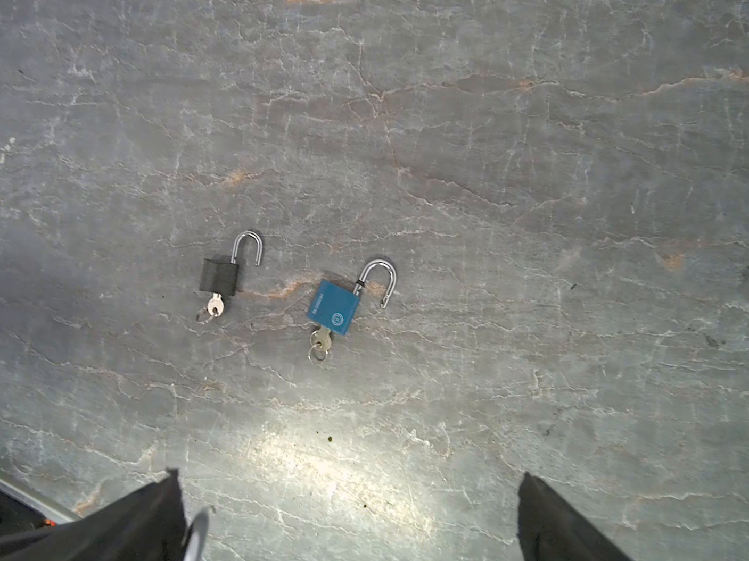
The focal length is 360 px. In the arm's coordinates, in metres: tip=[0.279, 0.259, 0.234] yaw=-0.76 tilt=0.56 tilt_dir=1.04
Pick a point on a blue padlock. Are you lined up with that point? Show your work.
Blue padlock: pixel (331, 310)
Spot straight below the gripper: (382, 376)
Offset right in the image: about -0.042 m
Offset up in the image: about 0.053 m
Image right, in the arm's axes = (cos(yaw), sin(yaw)) = (cos(-0.76), sin(-0.76)) = (0.725, -0.689)
Image up, in the arm's axes = (-sin(yaw), cos(yaw)) = (0.689, 0.725)
Move = offset right * image right + offset up * image up = -0.042 * (0.725, -0.689) + 0.053 * (0.689, 0.725) = (0.006, 0.067) m
New position = tip + move = (0.279, 0.259) + (0.006, 0.067) = (0.285, 0.326) m
Distance to move = sqrt(0.006^2 + 0.067^2) = 0.067 m
Lined up (within 0.02 m)? 0.067 >= 0.02, so no
